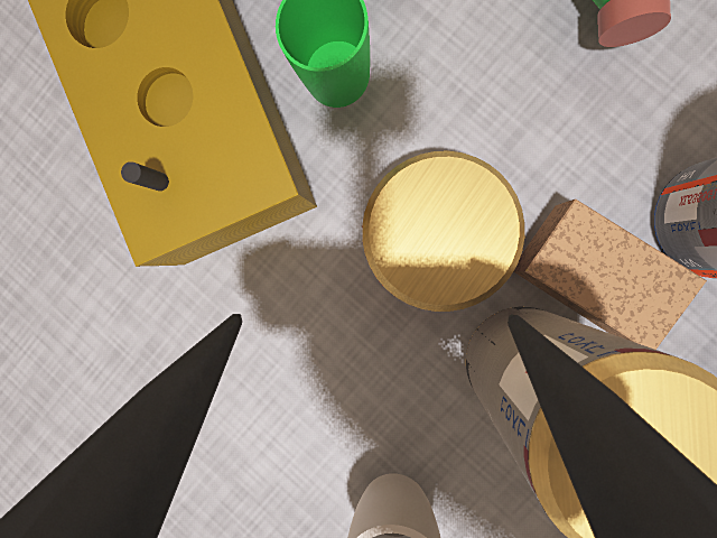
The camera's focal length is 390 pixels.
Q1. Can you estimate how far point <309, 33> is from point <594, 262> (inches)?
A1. 8

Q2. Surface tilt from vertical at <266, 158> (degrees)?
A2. 90

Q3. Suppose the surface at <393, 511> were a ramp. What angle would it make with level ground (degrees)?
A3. 89

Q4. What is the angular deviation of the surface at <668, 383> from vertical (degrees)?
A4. 90

